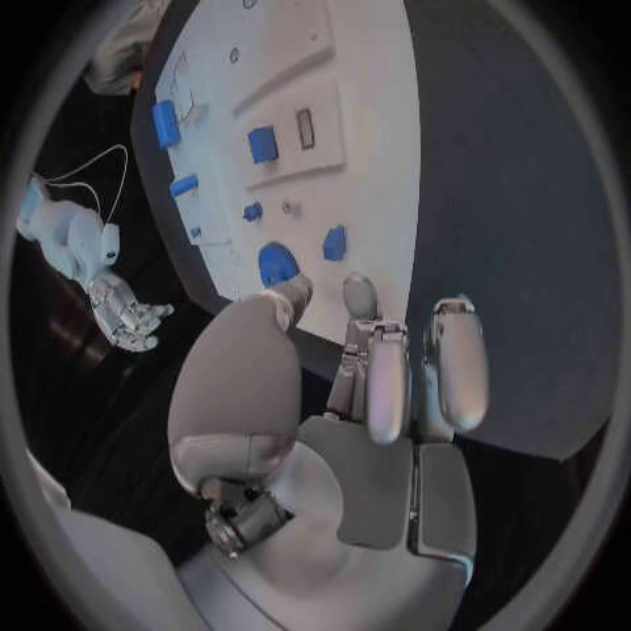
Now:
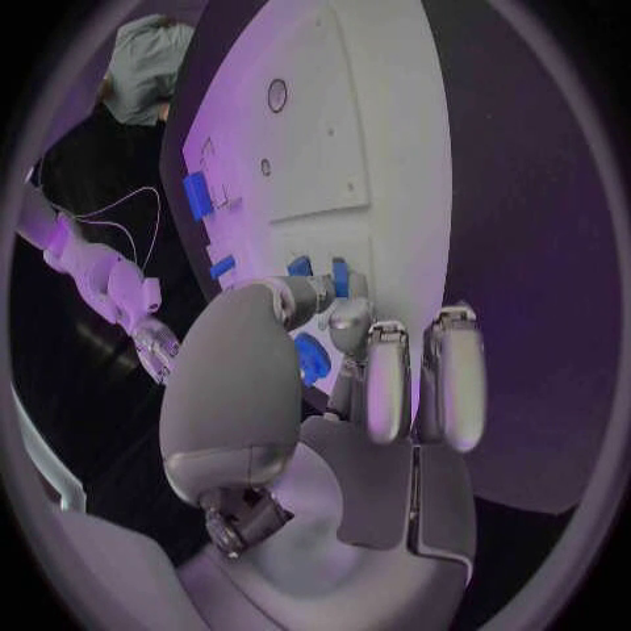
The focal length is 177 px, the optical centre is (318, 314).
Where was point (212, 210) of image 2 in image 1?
[178, 137]
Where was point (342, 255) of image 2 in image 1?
[308, 106]
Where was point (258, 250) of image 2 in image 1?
[221, 155]
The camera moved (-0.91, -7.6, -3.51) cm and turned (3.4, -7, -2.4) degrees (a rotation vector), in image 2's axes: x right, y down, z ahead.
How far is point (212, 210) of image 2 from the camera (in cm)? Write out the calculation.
Same point in image 1: (178, 137)
Lens distortion: too large to triangulate
Depth by eye: about 23.4 cm
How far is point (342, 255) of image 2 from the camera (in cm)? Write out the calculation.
Same point in image 1: (308, 106)
Lens distortion: too large to triangulate
Depth by eye: about 13.4 cm
